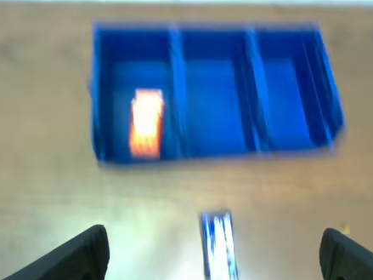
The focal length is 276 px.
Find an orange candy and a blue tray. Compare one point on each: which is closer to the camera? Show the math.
Orange candy: at (147, 132), depth ≈ 34.0 cm
Blue tray: at (214, 151), depth ≈ 38.5 cm
Comparison: 34.0 < 38.5
Closer: orange candy
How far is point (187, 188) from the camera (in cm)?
37.0
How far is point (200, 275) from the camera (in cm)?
33.9
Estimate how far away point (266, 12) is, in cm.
49.4
